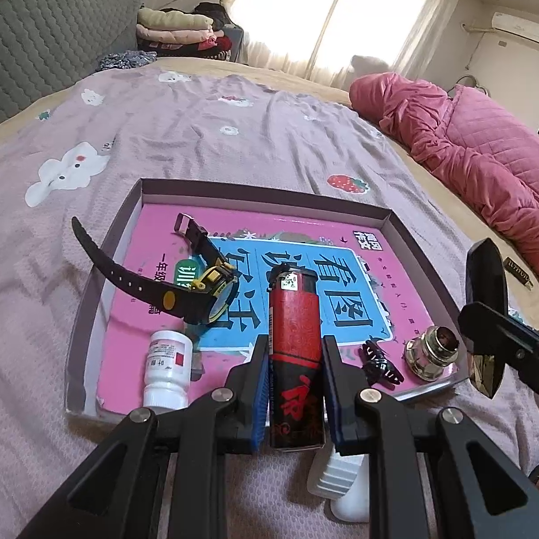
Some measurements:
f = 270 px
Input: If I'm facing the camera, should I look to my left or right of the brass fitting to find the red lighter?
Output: Right.
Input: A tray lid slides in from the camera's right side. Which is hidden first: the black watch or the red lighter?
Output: The red lighter.
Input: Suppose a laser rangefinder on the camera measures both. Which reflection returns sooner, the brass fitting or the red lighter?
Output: The red lighter.
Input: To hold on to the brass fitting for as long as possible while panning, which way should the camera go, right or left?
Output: Right.
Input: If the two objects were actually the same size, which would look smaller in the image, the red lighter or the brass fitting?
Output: The brass fitting.
